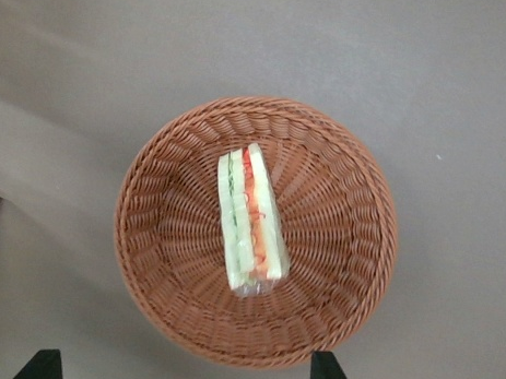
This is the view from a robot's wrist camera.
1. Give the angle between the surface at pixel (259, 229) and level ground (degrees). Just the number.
41
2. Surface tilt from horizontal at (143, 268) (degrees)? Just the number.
59
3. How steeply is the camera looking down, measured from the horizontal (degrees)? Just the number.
80
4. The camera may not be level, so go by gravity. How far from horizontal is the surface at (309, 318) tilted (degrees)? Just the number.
56
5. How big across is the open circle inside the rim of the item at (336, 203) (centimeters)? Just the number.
27.3
